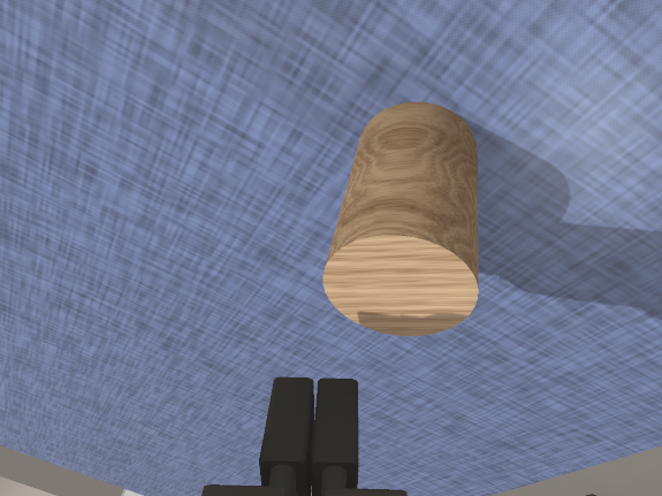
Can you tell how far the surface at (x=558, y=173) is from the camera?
~16.6 cm
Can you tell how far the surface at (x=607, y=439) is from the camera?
~28.1 cm
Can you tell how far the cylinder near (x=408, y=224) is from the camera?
~12.0 cm
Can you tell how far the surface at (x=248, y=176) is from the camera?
~19.3 cm
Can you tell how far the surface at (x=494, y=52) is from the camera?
~14.3 cm
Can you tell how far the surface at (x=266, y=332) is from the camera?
~26.8 cm
